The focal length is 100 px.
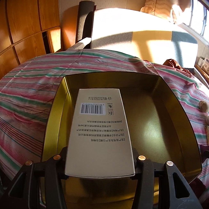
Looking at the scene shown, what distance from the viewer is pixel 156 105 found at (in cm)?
25.0

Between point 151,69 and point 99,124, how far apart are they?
37.2 centimetres

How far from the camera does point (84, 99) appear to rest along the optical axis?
108mm

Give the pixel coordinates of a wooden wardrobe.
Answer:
[3,48]

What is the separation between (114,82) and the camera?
0.898ft

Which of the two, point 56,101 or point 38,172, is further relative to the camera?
point 56,101

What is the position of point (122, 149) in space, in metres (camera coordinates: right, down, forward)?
(0.015, 0.036, 0.073)

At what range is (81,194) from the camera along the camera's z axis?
11.1 centimetres

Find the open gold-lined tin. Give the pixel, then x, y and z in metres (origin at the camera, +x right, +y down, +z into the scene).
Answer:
(178, 115), at (0.181, 0.023, 0.191)

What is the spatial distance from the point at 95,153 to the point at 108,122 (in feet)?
0.10

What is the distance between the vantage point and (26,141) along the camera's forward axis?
160 millimetres

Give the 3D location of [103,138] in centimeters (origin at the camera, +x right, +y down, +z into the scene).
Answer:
(-0.1, 2.9, 8.1)

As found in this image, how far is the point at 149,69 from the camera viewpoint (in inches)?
13.55

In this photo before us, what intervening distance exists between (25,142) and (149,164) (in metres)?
0.24

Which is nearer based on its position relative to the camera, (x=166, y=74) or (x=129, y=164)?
(x=129, y=164)

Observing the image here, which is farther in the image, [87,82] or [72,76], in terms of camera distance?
[87,82]

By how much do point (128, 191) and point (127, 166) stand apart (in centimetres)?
11.9

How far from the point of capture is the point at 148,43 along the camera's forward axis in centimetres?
72.6

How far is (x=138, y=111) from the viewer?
233mm

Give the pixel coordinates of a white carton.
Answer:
[99,128]
